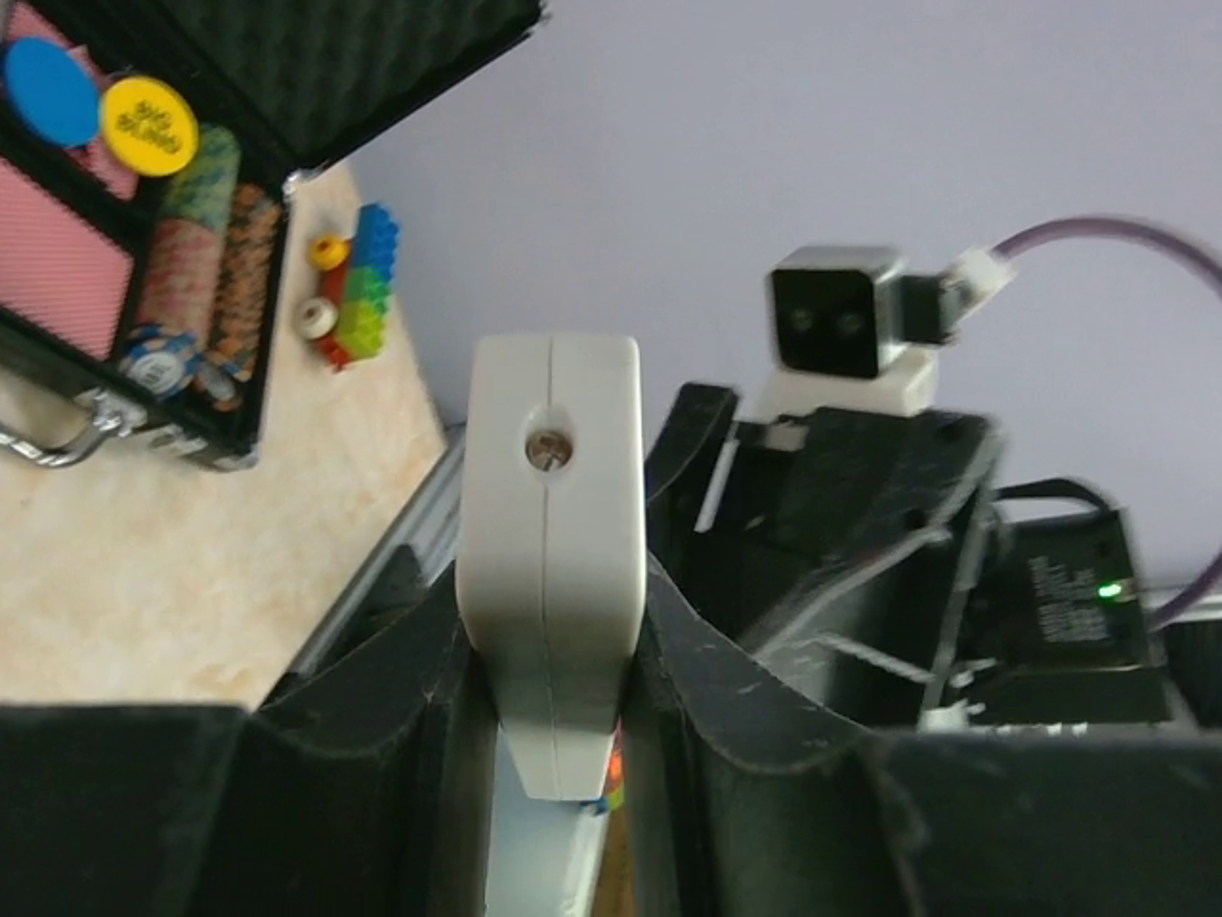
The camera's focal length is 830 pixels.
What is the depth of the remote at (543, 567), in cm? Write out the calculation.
True span ≈ 2.1 cm
Edge pixels: (457, 567), (644, 567)
Span in pixels = 644 - 457 = 187 px
Depth = focal length * true span / span in pixels = 830 * 2.1 / 187 = 9.3 cm
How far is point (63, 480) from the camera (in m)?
0.405
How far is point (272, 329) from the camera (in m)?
0.519
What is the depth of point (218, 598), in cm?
49.6
